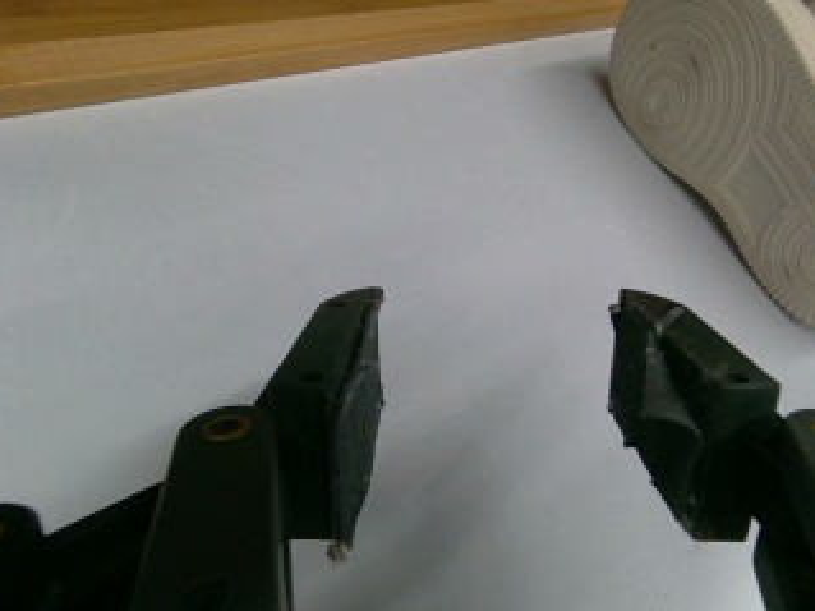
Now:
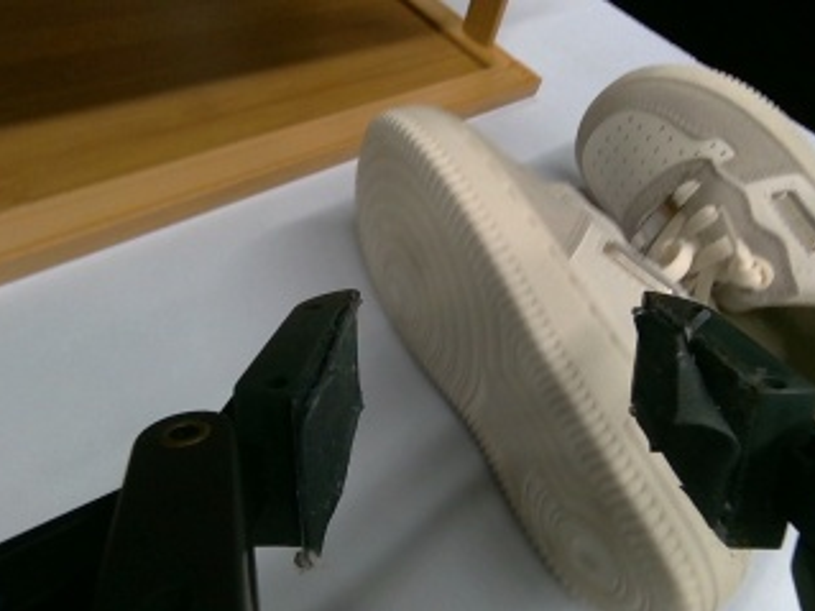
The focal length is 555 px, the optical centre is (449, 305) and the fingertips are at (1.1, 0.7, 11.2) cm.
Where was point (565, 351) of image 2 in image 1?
out of view
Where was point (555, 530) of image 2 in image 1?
[797, 257]
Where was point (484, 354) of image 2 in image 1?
[756, 121]
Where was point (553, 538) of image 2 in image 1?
[792, 266]
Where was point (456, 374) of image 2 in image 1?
[712, 153]
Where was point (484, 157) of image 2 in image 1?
out of view
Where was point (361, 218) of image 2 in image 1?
[620, 54]
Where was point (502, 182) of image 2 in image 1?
out of view
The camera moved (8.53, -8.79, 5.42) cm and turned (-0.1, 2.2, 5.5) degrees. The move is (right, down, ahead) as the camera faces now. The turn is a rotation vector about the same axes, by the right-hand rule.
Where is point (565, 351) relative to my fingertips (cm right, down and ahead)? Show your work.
Match in image 1: out of view, so can't triangulate
Depth by eye ≈ 12.6 cm
Right of the camera = (x - centre x) × depth / focal length = (565 - 449) × 12.6 / 555 = 2.6 cm
Down from the camera = (y - centre y) × depth / focal length = (351 - 305) × 12.6 / 555 = 1.0 cm
Offset = (right, down, depth) - fingertips = (2.6, 1.0, 12.6) - (1.1, 0.7, 11.2) = (1.5, 0.3, 1.4) cm
Would closing now pinch that exact spot? maybe
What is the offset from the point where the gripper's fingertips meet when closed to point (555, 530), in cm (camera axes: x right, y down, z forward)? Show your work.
Match in image 1: (797, 257)
Lens distortion: small
With the camera's turn undone = (797, 257) rotated by (0.1, -2.2, -5.5) degrees = (762, 226)
Parallax in y = 226 - 530 = -304 px
Pixels from centre = 226 - 305 = -79 px
Depth = (focal length × move down - pixels from centre × move ahead) / parallax = (555 × (-8.79) - (-79) × 5.42) / (-304) = (-4878.45 - (-428.18)) / (-304) = -4450.27 / (-304) = 14.6 cm
Right of the camera = (x - centre x) × depth / focal length = (555 - 449) × 14.6 / 555 = 2.8 cm
Down from the camera = (y - centre y) × depth / focal length = (530 - 305) × 14.6 / 555 = 5.9 cm
Offset = (right, down, depth) - fingertips = (2.8, 5.9, 14.6) - (1.1, 0.7, 11.2) = (1.7, 5.2, 3.4) cm
Would closing now pinch that exact spot? no
